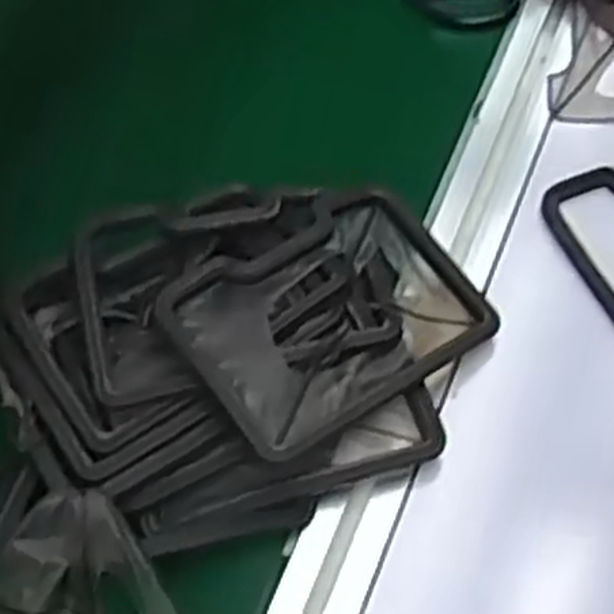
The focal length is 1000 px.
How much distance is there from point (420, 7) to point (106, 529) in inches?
15.22

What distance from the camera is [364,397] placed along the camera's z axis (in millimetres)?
458

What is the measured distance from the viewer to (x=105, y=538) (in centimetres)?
43.4

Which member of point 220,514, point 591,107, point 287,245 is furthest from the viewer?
point 591,107

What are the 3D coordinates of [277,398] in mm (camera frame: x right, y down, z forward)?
(-13, 42, 454)

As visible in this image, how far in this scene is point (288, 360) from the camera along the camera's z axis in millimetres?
459

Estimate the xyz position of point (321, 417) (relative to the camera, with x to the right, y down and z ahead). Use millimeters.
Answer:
(6, 51, 453)

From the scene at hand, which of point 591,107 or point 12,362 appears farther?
point 591,107

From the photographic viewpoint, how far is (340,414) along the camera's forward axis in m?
0.451

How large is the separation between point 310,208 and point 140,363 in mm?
114

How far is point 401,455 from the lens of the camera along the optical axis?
1.513ft

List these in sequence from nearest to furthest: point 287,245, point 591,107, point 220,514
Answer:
1. point 220,514
2. point 287,245
3. point 591,107

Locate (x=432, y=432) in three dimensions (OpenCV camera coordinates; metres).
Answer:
(0.059, 0.059, 0.466)

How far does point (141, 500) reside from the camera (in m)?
0.449

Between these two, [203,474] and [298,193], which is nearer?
[203,474]

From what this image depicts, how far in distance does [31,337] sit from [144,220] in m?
0.079

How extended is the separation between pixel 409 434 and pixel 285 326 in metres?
0.077

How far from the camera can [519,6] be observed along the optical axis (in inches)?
24.48

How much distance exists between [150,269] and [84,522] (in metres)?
0.136

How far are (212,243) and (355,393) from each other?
107 mm

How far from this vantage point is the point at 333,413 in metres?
0.452

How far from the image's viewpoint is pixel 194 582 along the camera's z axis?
45.9 centimetres
